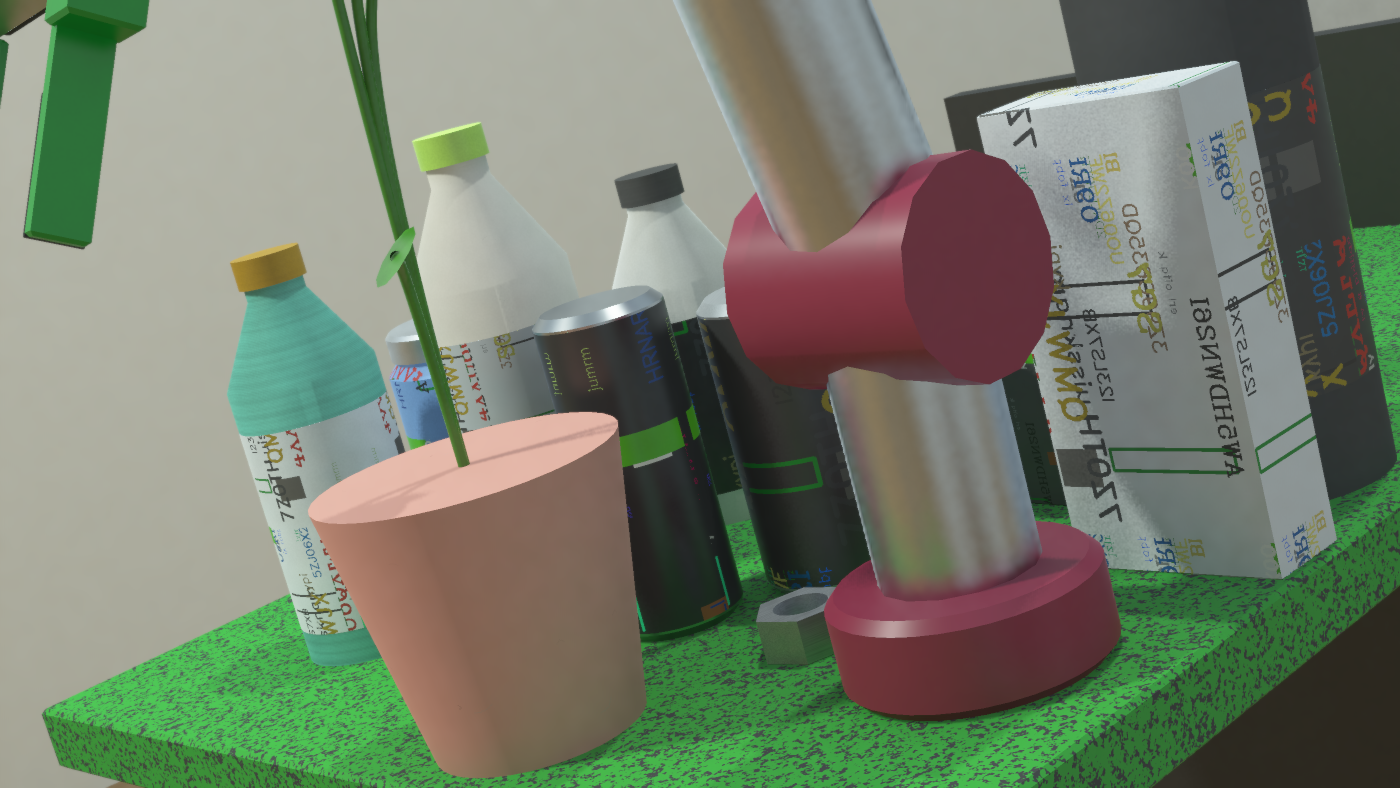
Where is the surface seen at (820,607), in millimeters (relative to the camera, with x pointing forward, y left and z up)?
(741, -44, -77)

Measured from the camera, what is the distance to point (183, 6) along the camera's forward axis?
11.543 feet

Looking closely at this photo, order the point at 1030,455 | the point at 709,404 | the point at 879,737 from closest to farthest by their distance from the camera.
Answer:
the point at 879,737, the point at 1030,455, the point at 709,404

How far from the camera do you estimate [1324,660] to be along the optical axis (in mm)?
1324

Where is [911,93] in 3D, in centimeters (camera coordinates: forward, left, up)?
(432.9, -44.8, 63.7)

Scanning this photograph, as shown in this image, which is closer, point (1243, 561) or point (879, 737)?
point (879, 737)

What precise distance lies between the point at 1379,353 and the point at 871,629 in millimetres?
389

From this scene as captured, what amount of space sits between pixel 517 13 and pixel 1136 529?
10.639 feet

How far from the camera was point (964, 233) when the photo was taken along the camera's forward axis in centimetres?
63.1

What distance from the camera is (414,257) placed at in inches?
27.84

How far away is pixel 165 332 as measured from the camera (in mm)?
3528

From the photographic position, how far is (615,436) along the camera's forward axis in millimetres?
713

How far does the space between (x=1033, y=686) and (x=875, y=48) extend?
0.206 meters

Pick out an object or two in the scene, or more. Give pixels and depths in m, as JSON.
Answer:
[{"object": "nut", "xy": [795, 627], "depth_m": 0.734}, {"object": "box", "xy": [1168, 327], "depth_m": 0.695}]

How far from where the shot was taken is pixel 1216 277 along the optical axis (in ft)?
2.211

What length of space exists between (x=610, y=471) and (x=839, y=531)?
126mm

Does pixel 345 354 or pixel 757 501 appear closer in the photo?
pixel 757 501

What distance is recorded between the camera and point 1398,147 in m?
1.170
